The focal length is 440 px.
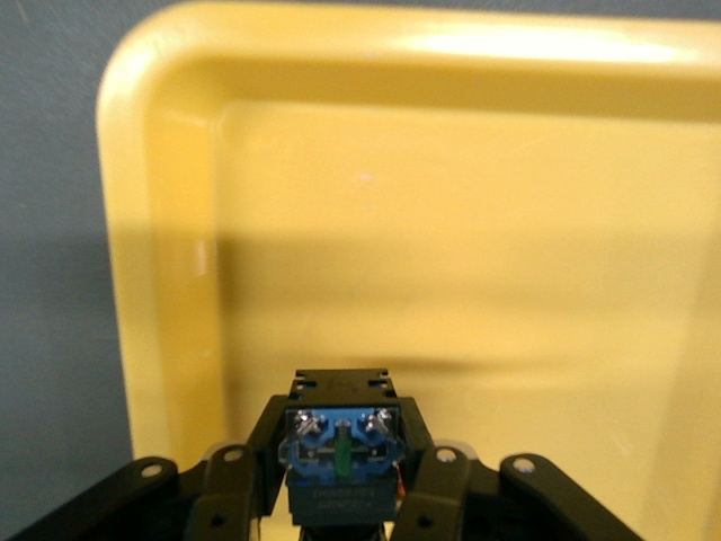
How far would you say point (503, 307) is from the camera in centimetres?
17.2

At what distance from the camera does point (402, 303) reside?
173 millimetres

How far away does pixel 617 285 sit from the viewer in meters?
0.168

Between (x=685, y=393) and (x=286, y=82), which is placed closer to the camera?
(x=286, y=82)

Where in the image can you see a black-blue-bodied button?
[339,451]

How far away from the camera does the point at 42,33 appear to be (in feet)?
0.509

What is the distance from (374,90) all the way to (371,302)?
3.06 inches

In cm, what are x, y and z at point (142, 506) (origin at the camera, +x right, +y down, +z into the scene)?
(-5.1, 5.4, 9.9)

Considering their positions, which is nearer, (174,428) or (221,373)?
(174,428)

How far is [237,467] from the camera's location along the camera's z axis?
111mm

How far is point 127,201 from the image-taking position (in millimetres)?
136

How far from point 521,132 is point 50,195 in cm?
18.1

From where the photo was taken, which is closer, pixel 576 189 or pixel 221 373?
pixel 576 189

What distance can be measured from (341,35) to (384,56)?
1.3 cm

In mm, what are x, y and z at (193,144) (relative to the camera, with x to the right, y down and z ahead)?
(-58, -44, 149)

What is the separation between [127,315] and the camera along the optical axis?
0.143 meters

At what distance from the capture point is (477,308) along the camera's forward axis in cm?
17.2

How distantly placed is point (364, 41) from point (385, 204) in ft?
0.189
